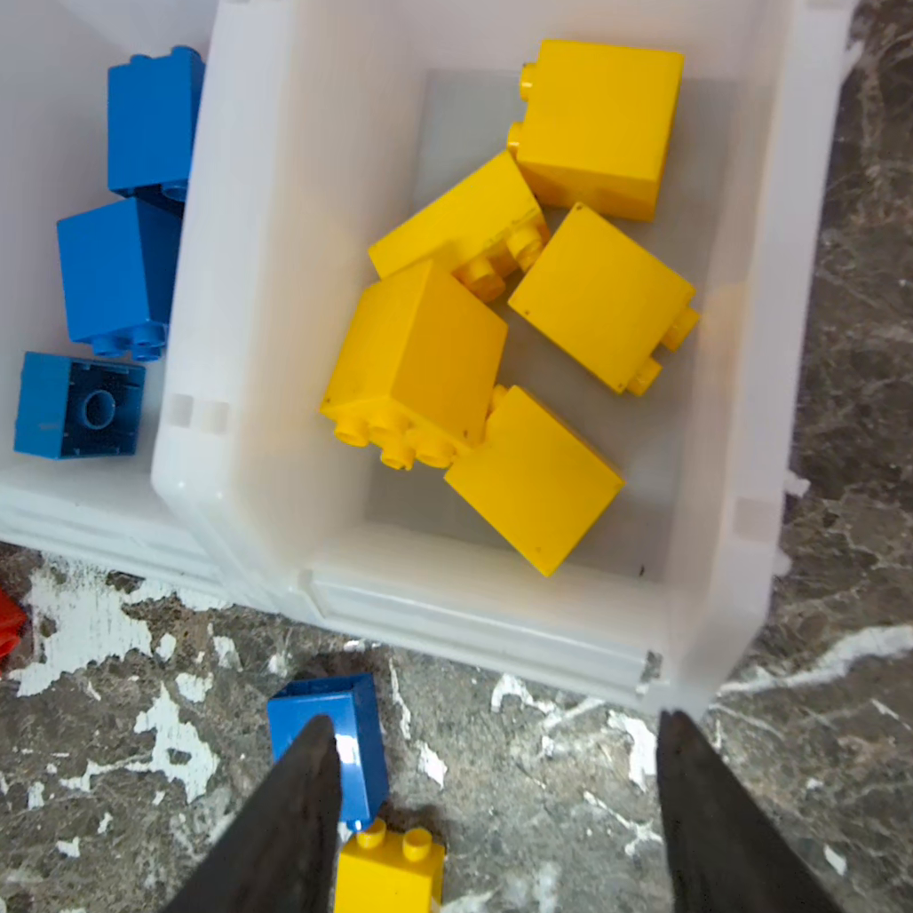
<question>If the blue brick at (117, 241) were nudged slightly to the right from the camera's view, would the blue brick at (117, 241) and the yellow lego at (591, 141) end up closer together or further apart?</question>
<answer>Closer together</answer>
<question>In a mirrored copy of the camera image, which side of the blue brick at (117, 241) would the yellow lego at (591, 141) appear on: left or right?</question>
<answer>Left</answer>
